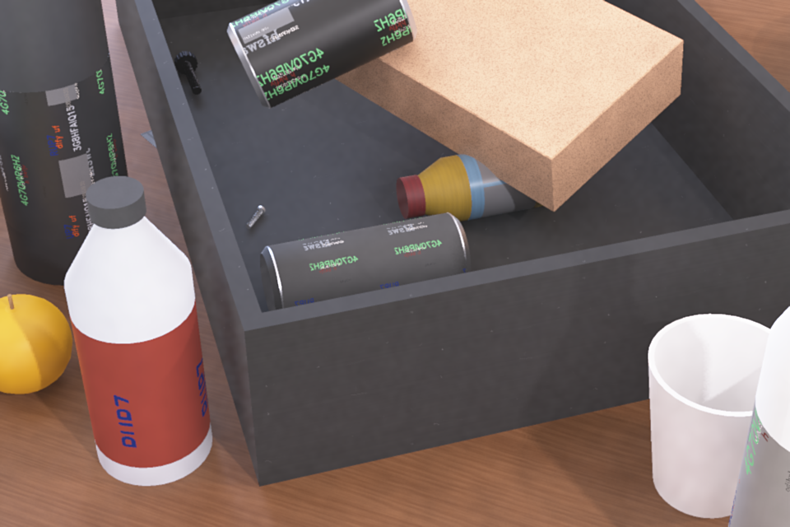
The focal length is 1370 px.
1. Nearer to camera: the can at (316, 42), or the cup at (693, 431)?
cup
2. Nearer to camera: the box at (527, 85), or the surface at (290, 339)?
surface at (290, 339)
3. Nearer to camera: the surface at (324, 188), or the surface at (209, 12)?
surface at (324, 188)
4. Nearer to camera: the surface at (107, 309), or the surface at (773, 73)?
surface at (107, 309)
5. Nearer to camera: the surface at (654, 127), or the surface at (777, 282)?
surface at (777, 282)
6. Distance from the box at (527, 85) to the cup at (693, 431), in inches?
12.4
